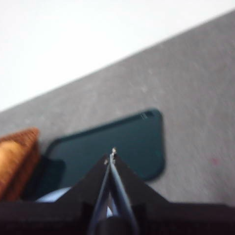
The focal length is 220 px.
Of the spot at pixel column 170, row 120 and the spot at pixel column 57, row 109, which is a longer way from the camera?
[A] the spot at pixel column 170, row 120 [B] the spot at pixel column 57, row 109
[B]
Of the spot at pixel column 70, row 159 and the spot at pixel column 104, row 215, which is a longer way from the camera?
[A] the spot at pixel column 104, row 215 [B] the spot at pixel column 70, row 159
[B]
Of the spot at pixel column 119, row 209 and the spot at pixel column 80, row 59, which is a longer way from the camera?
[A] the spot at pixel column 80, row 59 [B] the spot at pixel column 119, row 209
[A]
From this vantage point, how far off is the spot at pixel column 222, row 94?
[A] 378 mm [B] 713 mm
[A]
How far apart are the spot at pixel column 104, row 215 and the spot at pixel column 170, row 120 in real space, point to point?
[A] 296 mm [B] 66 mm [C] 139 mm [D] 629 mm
[A]
